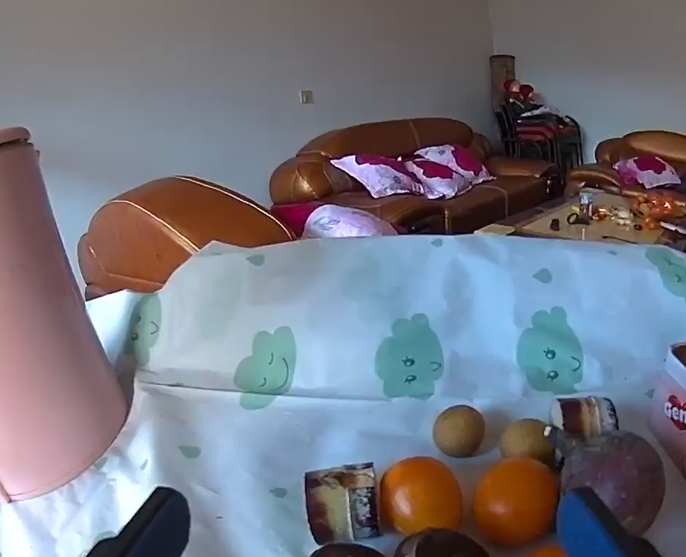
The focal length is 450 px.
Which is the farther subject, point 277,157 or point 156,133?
point 277,157

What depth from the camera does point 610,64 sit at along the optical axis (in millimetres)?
3318

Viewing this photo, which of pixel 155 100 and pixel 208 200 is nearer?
pixel 208 200

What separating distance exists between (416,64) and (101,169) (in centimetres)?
256.1

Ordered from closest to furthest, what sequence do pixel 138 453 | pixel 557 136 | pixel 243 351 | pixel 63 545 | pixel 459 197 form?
pixel 63 545 → pixel 138 453 → pixel 243 351 → pixel 459 197 → pixel 557 136

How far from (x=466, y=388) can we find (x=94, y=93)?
2.31 meters

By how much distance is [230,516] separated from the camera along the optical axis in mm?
182

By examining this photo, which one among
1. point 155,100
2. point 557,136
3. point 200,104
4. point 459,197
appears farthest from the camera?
point 557,136

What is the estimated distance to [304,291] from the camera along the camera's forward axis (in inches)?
12.38

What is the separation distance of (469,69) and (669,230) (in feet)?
9.64

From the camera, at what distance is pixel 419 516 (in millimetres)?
152

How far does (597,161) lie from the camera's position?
3.42 meters

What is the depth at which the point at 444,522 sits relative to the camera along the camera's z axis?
15.1cm

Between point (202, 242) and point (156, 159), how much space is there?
1.35 meters

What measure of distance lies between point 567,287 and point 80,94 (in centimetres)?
230.7

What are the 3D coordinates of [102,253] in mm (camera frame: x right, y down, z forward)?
(-884, -129, 1480)

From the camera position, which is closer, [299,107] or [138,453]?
[138,453]

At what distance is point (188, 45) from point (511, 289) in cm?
248.1

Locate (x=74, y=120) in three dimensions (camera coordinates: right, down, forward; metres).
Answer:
(-1.303, -0.839, 1.804)

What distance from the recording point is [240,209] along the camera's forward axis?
1199 mm

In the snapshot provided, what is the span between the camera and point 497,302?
0.928 feet

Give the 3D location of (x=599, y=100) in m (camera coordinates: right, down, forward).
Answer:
(2.372, -1.838, 3.523)

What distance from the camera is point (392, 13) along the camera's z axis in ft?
10.19
